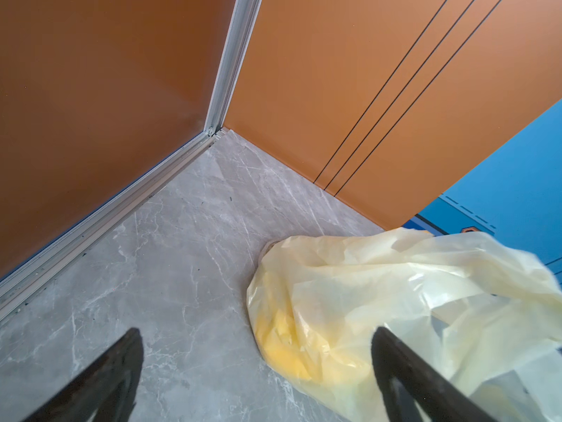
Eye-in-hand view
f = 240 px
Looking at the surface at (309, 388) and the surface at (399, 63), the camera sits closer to the surface at (309, 388).
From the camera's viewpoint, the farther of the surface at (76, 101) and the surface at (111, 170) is the surface at (111, 170).
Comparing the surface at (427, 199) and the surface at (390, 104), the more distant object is the surface at (427, 199).
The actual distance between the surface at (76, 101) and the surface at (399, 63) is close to 22.8 in.
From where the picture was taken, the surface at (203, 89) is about 21.0 in away.
